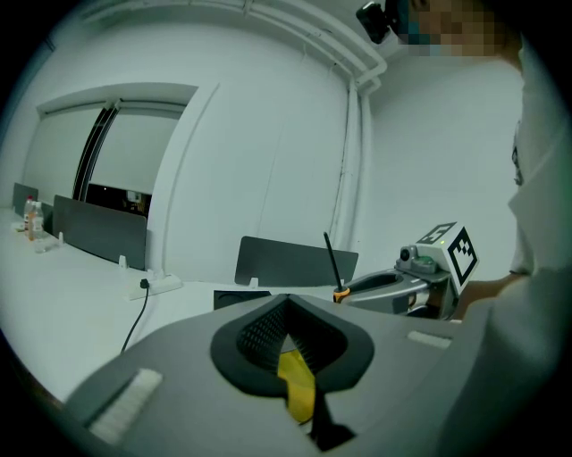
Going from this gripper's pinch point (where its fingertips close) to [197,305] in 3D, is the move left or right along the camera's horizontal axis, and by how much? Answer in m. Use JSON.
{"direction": "left", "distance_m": 0.319}

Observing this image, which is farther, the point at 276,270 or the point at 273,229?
the point at 273,229

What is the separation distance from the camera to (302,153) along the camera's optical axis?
2.637 feet

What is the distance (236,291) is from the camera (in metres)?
0.426

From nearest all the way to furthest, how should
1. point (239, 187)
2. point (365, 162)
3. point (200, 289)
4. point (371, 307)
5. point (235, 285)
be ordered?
point (371, 307) < point (200, 289) < point (235, 285) < point (239, 187) < point (365, 162)

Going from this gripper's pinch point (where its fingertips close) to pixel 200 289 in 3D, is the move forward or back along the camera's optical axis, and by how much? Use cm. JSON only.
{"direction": "forward", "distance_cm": 37.6}

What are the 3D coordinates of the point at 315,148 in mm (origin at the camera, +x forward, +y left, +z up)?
(839, -196, 550)

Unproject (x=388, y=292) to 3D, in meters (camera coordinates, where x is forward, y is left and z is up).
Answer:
(0.117, -0.110, -0.070)

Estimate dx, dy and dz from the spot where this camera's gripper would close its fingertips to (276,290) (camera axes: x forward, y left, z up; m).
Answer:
(0.536, 0.058, -0.264)

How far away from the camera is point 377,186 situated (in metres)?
0.952

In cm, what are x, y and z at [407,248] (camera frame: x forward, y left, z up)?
(15.5, -17.4, -2.9)

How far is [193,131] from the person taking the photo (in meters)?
0.528

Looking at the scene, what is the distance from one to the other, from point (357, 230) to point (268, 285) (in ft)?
2.441

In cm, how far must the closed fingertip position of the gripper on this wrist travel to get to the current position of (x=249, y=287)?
59.1

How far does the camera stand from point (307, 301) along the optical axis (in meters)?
0.095

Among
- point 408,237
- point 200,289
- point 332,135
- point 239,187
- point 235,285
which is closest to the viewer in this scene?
point 200,289

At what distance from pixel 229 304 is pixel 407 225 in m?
1.107

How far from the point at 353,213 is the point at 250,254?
83.9 cm

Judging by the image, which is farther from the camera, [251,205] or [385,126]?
[385,126]

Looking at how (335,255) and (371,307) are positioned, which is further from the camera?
(335,255)

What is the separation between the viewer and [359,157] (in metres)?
1.029

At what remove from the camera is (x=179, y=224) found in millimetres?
559

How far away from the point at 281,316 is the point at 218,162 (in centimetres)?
74.6

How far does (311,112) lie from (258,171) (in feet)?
2.126

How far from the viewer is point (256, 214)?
0.716m

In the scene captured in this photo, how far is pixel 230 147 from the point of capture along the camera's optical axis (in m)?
0.626

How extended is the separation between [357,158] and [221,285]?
1345 mm
